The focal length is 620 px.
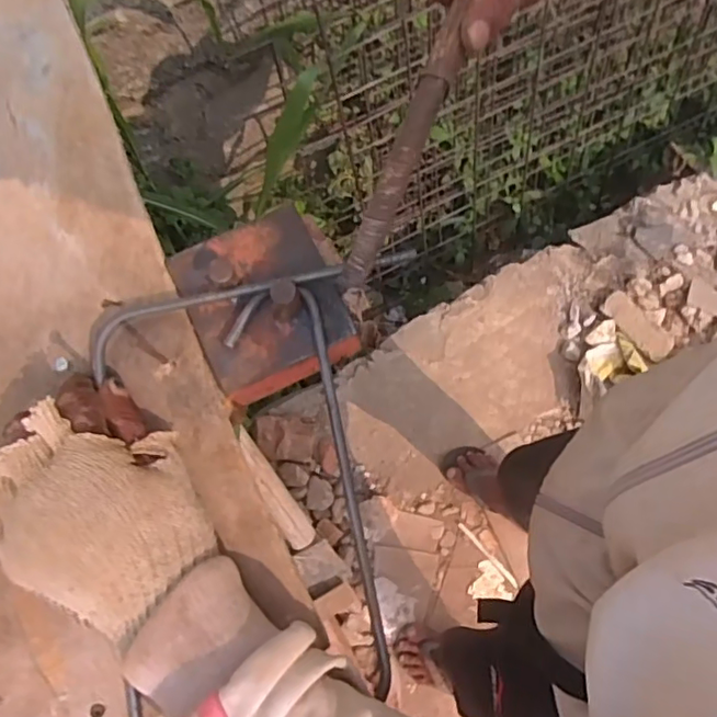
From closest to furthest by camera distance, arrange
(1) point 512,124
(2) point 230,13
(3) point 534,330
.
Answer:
(2) point 230,13 < (3) point 534,330 < (1) point 512,124

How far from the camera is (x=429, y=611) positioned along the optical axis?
1278 mm

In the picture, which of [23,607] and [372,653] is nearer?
[23,607]

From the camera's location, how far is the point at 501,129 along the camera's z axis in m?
1.653

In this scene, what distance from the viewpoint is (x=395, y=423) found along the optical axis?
1.365 m

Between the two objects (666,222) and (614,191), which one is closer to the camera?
(666,222)

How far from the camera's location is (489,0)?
36.8 centimetres

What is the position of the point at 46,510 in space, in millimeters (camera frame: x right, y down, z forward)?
(-146, 71, 290)

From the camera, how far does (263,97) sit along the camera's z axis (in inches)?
56.95

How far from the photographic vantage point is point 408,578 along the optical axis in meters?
1.288

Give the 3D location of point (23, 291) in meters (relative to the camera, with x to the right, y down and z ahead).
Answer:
(-0.207, -0.042, 0.382)

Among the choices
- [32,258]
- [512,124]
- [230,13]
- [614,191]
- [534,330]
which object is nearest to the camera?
[32,258]

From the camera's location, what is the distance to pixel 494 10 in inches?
14.60

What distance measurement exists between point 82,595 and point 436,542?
1.086 m

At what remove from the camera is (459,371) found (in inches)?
54.98

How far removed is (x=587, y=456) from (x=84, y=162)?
38.8 cm

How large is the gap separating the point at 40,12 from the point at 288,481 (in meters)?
1.005

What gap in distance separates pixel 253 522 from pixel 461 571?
3.446ft

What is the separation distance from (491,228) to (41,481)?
1.663m

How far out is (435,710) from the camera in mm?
1196

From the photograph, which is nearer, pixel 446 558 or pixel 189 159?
pixel 446 558

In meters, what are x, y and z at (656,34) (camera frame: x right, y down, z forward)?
(0.759, -0.826, 1.577)

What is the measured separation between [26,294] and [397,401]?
3.445 feet
